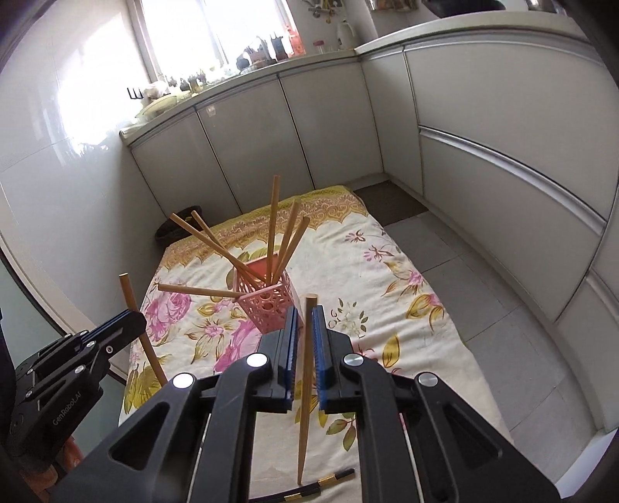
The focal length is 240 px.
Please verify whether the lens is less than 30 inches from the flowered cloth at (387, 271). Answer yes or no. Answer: yes
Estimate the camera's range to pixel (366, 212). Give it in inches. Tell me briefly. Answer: Close to 21.7 inches.
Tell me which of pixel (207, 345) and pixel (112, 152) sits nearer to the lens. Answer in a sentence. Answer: Pixel (207, 345) is the nearer one.
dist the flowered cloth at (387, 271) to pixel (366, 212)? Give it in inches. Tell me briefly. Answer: Around 8.1 inches, point to point.
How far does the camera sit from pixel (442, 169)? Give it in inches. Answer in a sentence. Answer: That's 27.6 inches.
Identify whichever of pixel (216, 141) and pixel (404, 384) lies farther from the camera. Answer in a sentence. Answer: That would be pixel (216, 141).
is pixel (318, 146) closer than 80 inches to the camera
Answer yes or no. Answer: yes
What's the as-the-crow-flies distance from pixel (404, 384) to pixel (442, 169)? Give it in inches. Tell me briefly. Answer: Just about 33.5 inches.
